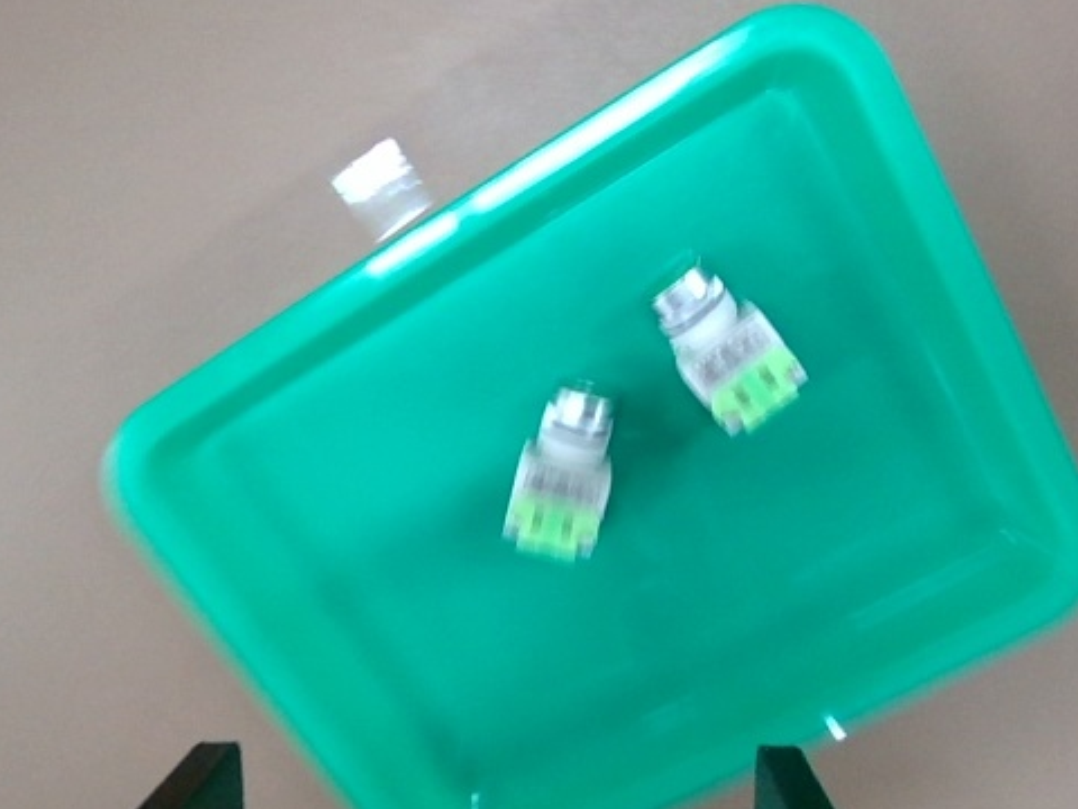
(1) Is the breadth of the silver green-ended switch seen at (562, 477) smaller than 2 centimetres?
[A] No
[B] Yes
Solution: A
